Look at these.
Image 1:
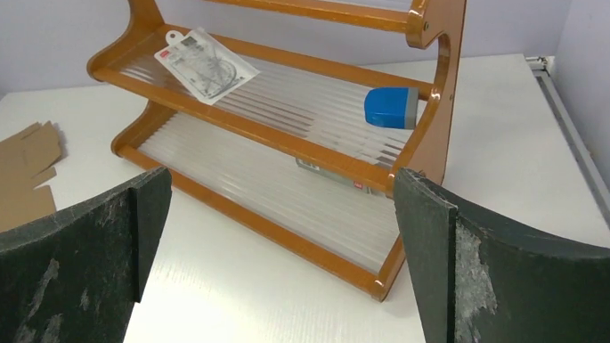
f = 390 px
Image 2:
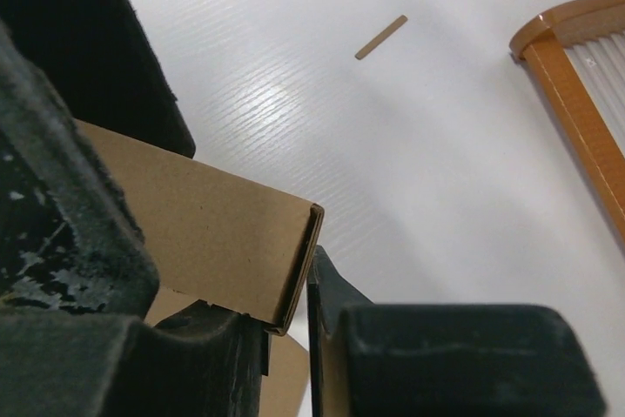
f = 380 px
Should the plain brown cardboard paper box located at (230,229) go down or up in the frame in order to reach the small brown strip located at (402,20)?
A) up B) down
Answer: A
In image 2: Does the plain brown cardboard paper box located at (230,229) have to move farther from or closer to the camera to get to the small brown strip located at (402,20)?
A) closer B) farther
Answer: B
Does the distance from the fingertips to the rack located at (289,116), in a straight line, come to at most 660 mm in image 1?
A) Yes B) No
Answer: A
